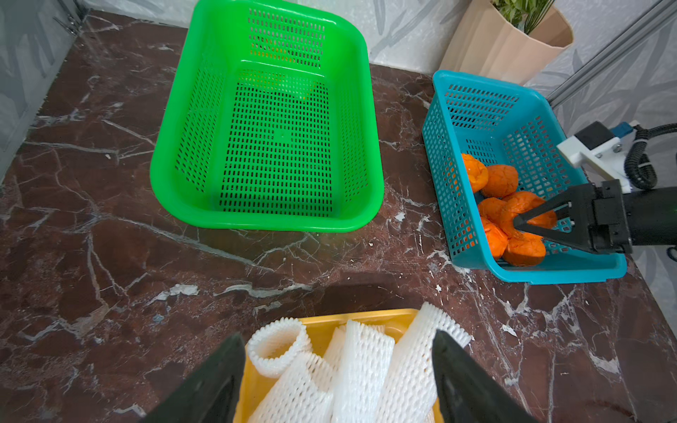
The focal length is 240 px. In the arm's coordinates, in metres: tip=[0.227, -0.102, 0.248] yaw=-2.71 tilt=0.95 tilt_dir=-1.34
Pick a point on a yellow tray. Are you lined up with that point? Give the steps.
Yellow tray: at (396, 319)
Where the gripper would land if it went straight down: (296, 338)
Gap right in the picture: about 0.130 m
Gap up in the picture: about 0.019 m
Picture right, in the arm's axes = (cos(yaw), sin(yaw)) = (cos(-2.71), sin(-2.71)) = (-0.908, -0.418)
Picture up, in the arm's axes = (-sin(yaw), cos(yaw)) = (0.418, -0.908)
Move = gap right * picture right + gap up * picture up = 0.130 * (-0.908, -0.418) + 0.019 * (0.418, -0.908) = (-0.110, -0.072) m
Goal = tip + move = (0.227, -0.102) + (-0.110, -0.072) = (0.117, -0.174) m
Distance to move = sqrt((-0.110)^2 + (-0.072)^2) = 0.131 m
Lined up (within 0.02 m)? 0.131 >= 0.02, so no
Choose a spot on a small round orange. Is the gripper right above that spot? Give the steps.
Small round orange: at (478, 173)
Where the gripper would land if it went straight down: (296, 338)
Gap right in the picture: about 0.310 m
Gap up in the picture: about 0.246 m
Picture right, in the arm's axes = (cos(yaw), sin(yaw)) = (cos(-2.71), sin(-2.71)) = (-0.908, -0.418)
Picture up, in the arm's axes = (-sin(yaw), cos(yaw)) = (0.418, -0.908)
Move = gap right * picture right + gap up * picture up = 0.310 * (-0.908, -0.418) + 0.246 * (0.418, -0.908) = (-0.179, -0.353) m
Goal = tip + move = (0.227, -0.102) + (-0.179, -0.353) = (0.048, -0.455) m
Distance to move = sqrt((-0.179)^2 + (-0.353)^2) = 0.396 m
Lined up (within 0.02 m)? 0.396 >= 0.02, so no
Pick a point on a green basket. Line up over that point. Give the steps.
Green basket: at (266, 156)
Where the gripper would land if it went straight down: (296, 338)
Gap right in the picture: about -0.057 m
Gap up in the picture: about 0.251 m
Picture right, in the arm's axes = (cos(yaw), sin(yaw)) = (cos(-2.71), sin(-2.71)) = (-0.908, -0.418)
Picture up, in the arm's axes = (-sin(yaw), cos(yaw)) = (0.418, -0.908)
Move = gap right * picture right + gap up * picture up = -0.057 * (-0.908, -0.418) + 0.251 * (0.418, -0.908) = (0.157, -0.204) m
Goal = tip + move = (0.227, -0.102) + (0.157, -0.204) = (0.384, -0.306) m
Distance to move = sqrt(0.157^2 + (-0.204)^2) = 0.257 m
Lined up already (within 0.02 m)? 0.257 >= 0.02, so no
